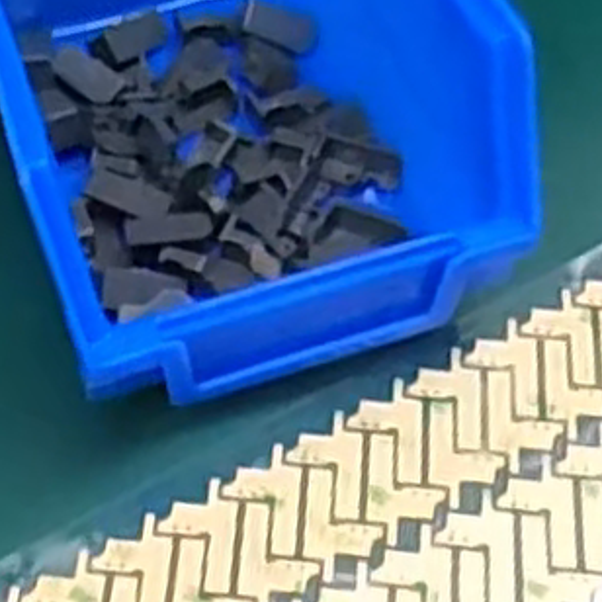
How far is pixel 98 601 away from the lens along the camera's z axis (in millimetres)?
274

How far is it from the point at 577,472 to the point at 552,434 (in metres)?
0.011

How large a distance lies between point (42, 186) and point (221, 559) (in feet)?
0.294

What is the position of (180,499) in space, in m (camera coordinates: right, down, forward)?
(-0.027, 0.044, 0.288)

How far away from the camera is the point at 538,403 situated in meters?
0.307

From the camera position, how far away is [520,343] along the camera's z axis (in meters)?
0.316

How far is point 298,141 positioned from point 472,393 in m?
0.080

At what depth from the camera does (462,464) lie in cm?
29.6

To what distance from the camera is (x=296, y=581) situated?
0.912 ft

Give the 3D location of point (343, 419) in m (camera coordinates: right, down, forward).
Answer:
(0.010, 0.027, 0.301)

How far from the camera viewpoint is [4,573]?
0.276 metres

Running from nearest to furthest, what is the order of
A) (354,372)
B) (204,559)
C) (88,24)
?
(204,559), (354,372), (88,24)

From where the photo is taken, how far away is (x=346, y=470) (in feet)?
0.964

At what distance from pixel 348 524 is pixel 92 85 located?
13.7cm

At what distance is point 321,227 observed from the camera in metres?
0.324

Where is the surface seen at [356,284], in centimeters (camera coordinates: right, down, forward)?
(1.2, -0.4, 28.8)

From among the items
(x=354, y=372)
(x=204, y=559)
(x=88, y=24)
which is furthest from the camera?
(x=88, y=24)

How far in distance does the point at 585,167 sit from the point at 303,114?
178 millimetres

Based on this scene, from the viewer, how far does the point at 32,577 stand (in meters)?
0.276

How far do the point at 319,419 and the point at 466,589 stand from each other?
5.1cm

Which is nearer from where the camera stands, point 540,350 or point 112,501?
point 112,501

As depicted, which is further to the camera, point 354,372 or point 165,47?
point 165,47
